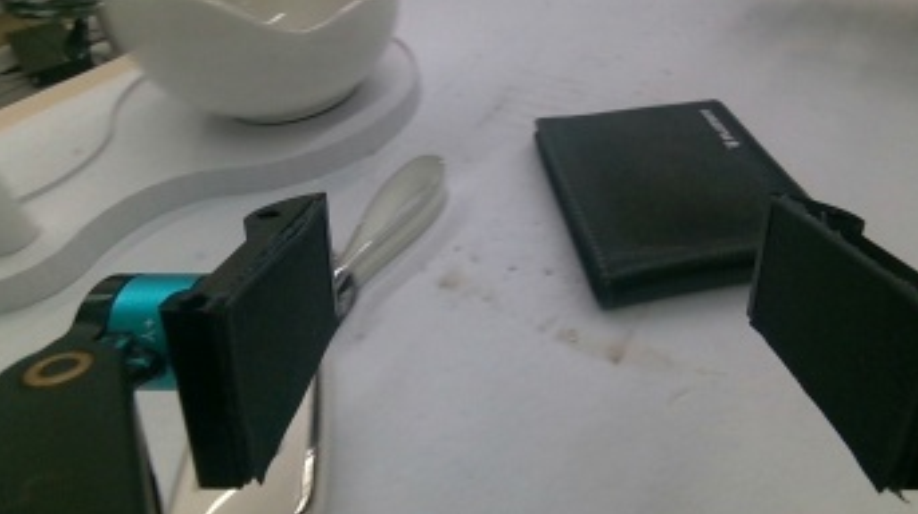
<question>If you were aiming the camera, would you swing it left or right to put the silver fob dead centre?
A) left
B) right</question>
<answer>A</answer>
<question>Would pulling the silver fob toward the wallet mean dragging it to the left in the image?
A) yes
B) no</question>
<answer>B</answer>
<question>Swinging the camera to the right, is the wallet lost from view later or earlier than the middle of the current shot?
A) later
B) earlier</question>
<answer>A</answer>
